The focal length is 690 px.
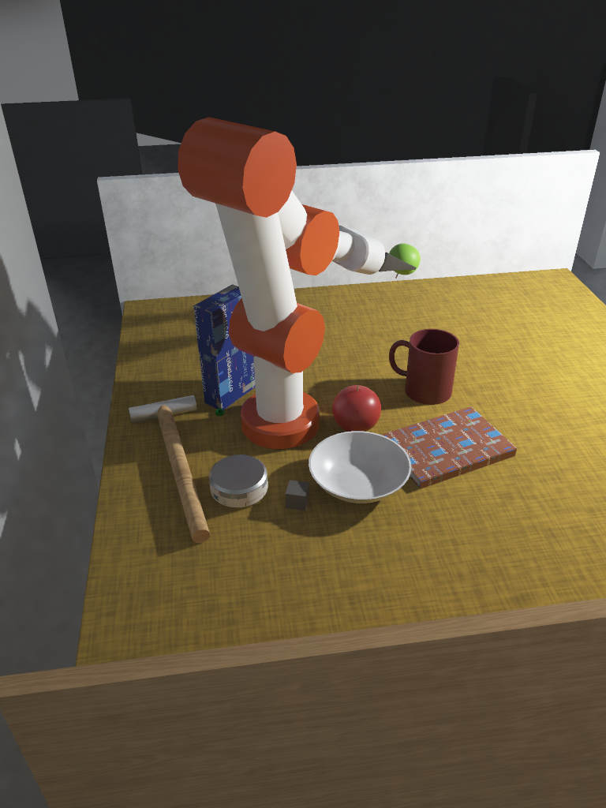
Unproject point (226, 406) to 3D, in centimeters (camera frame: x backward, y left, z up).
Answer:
(-119.1, 13.1, -0.5)

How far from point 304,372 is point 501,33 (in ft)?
9.94

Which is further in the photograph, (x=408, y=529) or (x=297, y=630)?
(x=408, y=529)

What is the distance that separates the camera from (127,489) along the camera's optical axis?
1.03 metres

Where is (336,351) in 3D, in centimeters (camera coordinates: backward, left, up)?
(-133.3, -6.5, 10.1)

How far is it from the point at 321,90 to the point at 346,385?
3.56 m

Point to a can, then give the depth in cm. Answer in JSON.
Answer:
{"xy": [238, 480], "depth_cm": 99.3}

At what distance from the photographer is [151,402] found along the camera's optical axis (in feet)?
3.96

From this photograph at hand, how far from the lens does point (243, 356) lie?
1176 millimetres

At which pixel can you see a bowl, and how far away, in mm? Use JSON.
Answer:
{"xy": [360, 466], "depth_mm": 1061}

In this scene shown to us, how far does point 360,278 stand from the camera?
61.30 inches

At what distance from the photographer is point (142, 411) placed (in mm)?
1147

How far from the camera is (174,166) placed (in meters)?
4.73

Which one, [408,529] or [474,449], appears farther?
[474,449]

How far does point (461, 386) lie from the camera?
1237mm

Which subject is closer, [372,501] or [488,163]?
[372,501]

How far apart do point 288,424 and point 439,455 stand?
23.9 cm

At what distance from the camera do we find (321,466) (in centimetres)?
104.1

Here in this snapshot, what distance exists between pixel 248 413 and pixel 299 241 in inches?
11.39
